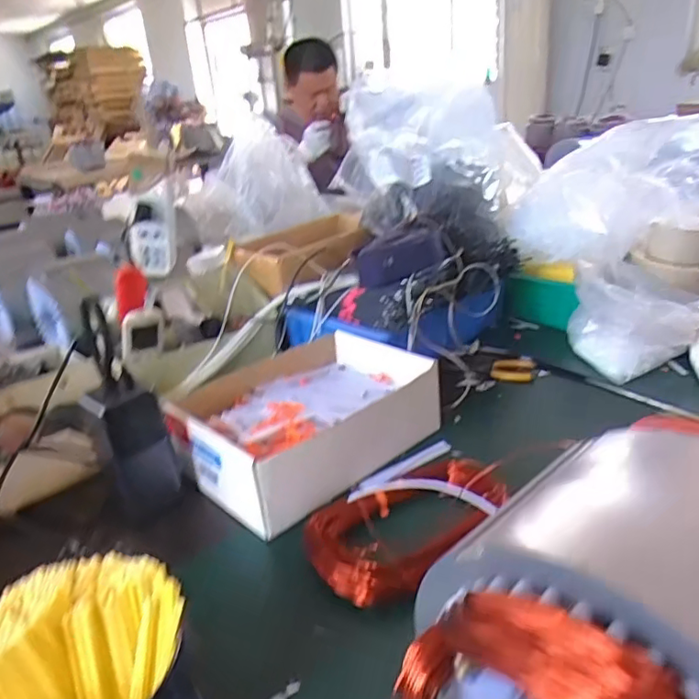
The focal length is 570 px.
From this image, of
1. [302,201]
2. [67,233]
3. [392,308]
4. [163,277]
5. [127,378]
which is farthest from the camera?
[302,201]

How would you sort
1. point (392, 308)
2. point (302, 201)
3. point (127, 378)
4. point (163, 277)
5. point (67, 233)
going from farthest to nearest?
point (302, 201), point (67, 233), point (163, 277), point (392, 308), point (127, 378)

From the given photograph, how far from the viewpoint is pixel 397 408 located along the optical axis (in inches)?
23.03

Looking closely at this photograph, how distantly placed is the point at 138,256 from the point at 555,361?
60.0 cm

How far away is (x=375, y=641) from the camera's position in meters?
0.413

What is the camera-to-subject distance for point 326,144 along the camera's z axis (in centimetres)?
212.1

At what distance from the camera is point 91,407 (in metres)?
0.501

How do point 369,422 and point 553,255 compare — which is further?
point 553,255

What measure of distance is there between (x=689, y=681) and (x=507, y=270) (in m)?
0.720

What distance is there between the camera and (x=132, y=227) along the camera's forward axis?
2.660 feet

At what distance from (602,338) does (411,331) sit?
0.816 ft

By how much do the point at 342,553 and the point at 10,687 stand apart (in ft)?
0.763

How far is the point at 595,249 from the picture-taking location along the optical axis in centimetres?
83.9

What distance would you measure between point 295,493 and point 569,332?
18.71 inches

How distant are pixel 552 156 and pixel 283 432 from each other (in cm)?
223.3

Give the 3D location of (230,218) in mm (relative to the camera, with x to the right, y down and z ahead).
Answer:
(-302, -332, 1455)

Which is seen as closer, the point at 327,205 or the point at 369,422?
the point at 369,422

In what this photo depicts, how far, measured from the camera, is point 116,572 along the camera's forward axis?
1.137 ft

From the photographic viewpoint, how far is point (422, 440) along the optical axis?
0.620 meters

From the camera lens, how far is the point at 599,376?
28.24 inches

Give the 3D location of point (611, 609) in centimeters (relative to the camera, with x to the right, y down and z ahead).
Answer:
(8.1, 8.1, 17.8)

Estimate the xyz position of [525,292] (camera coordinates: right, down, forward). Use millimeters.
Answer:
(270, -88, 881)

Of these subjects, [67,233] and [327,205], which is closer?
[67,233]
